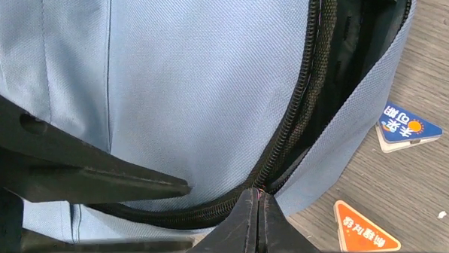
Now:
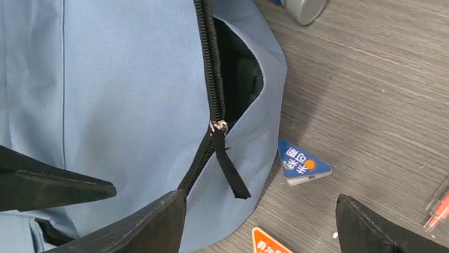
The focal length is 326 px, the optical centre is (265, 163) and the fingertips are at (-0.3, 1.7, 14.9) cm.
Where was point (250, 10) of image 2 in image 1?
out of view
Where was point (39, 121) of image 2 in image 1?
[80, 54]
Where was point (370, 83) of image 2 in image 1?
out of view
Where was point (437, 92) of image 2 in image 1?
out of view
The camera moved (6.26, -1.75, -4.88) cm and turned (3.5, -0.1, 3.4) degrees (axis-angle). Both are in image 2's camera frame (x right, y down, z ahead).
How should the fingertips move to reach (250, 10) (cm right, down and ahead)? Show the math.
Match in image 1: out of view, so can't triangulate
Depth ≈ 26.1 cm
Right of the camera ≈ -1.2 cm
Down from the camera ≈ -12.4 cm
Offset = (right, down, depth) − fingertips = (-1.2, -12.4, 26.1) − (-0.3, 1.7, 14.9) = (-0.9, -14.1, 11.2) cm
Between the fingers? no
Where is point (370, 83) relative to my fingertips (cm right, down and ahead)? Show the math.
Match in image 1: out of view, so can't triangulate
Depth ≈ 26.0 cm
Right of the camera = (x − centre x) × depth / focal length = (370 − 265) × 26.0 / 326 = 8.4 cm
Down from the camera = (y − centre y) × depth / focal length = (83 − 163) × 26.0 / 326 = -6.4 cm
Offset = (right, down, depth) − fingertips = (8.4, -6.4, 26.0) − (-0.3, 1.7, 14.9) = (8.7, -8.1, 11.1) cm
Between the fingers? no
